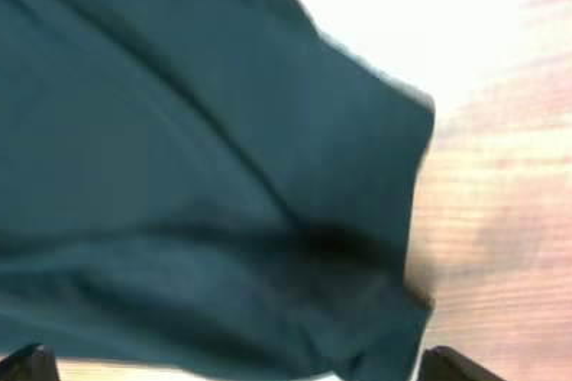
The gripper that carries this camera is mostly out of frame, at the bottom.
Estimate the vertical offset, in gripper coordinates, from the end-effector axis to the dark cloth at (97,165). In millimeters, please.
37 mm down
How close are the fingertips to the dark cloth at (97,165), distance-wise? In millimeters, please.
236 mm
